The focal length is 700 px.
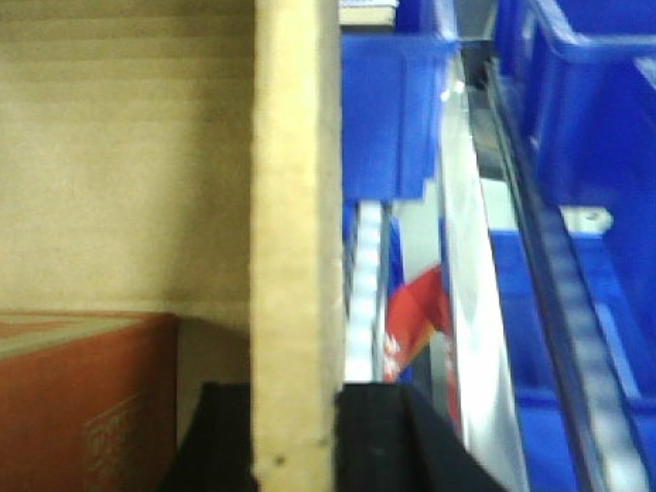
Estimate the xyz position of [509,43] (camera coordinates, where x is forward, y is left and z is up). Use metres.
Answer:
(0.860, -0.222, 0.248)

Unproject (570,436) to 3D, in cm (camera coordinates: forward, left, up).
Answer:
(48.8, -16.7, -13.1)

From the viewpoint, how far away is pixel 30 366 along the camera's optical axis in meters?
0.15

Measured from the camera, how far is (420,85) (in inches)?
24.50

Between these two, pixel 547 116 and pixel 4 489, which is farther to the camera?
pixel 547 116

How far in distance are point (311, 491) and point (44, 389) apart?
100 mm

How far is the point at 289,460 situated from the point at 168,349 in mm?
178

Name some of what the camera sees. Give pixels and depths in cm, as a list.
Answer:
- box [68,125]: 25.6 cm

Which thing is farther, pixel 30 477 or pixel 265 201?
pixel 30 477

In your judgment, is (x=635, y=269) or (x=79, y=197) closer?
(x=79, y=197)

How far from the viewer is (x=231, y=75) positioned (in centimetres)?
25.9

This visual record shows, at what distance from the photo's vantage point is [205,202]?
0.858ft

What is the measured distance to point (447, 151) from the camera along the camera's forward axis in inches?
29.46

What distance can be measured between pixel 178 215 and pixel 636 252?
17.90 inches

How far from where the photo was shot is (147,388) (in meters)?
0.23

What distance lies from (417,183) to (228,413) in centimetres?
62.1

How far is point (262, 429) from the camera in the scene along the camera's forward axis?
78 millimetres

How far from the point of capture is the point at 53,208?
0.853 ft
